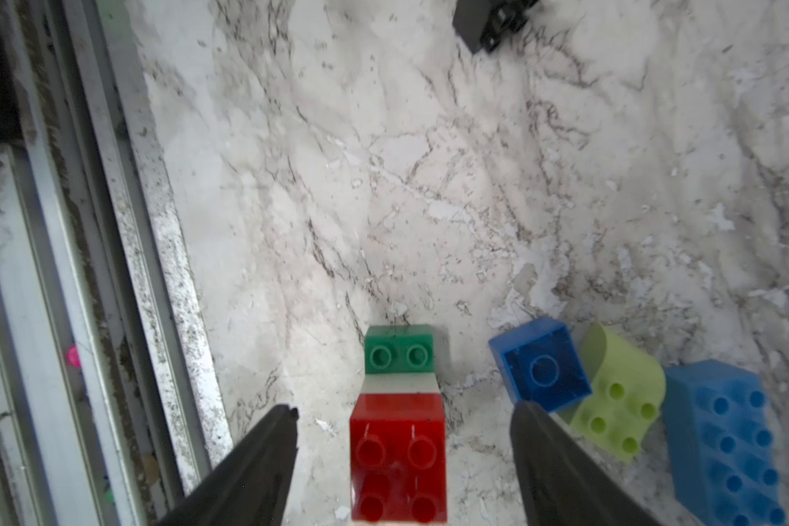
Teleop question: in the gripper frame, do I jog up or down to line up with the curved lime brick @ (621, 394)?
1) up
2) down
2
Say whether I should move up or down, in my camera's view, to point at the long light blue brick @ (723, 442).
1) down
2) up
1
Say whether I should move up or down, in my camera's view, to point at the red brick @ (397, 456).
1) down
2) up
1
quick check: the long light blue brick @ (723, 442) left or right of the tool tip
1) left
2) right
2
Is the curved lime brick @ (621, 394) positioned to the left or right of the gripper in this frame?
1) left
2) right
2
